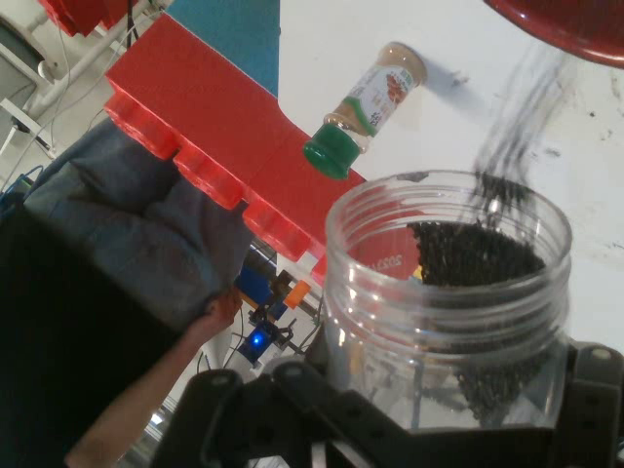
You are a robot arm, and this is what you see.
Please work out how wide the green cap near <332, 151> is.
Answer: 3.2 cm.
